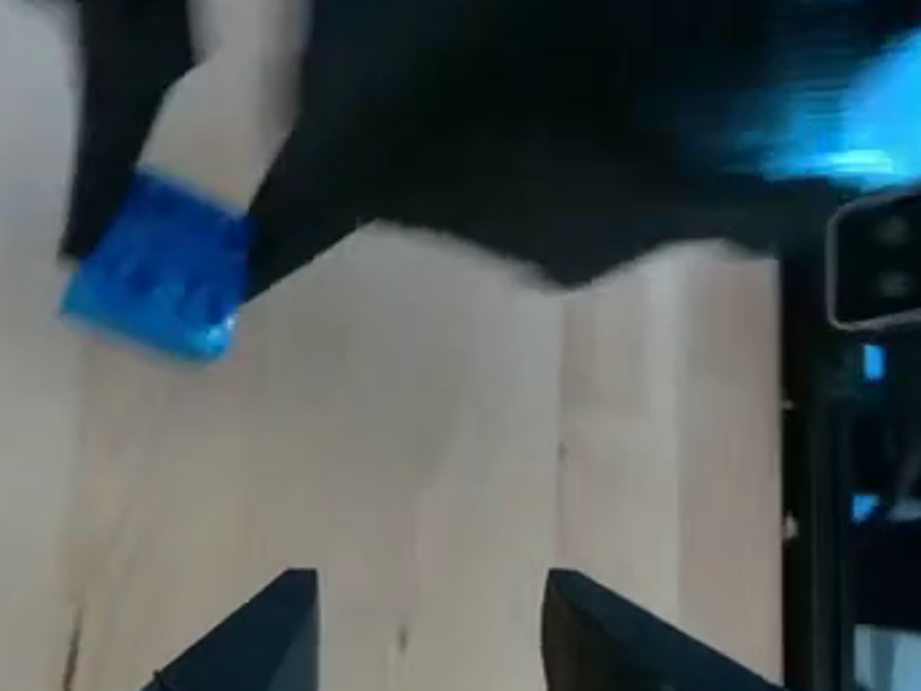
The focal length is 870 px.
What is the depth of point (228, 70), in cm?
23.9
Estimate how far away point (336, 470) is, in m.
0.241
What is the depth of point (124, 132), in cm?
16.2
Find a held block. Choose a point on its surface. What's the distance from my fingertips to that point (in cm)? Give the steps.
Where the fingertips would meet: pixel (422, 602), depth ≈ 11.0 cm
Held block: pixel (161, 261), depth ≈ 18.5 cm
Ahead = object depth - fingertip depth = 18.5 - 11.0 = 7.5 cm
Right of the fingertips ≈ -4.9 cm
Down from the fingertips ≈ -5.9 cm
Distance = sqrt(ahead^2 + right^2 + down^2) = sqrt(7.5^2 + (-4.9)^2 + (-5.9)^2) = 10.7 cm
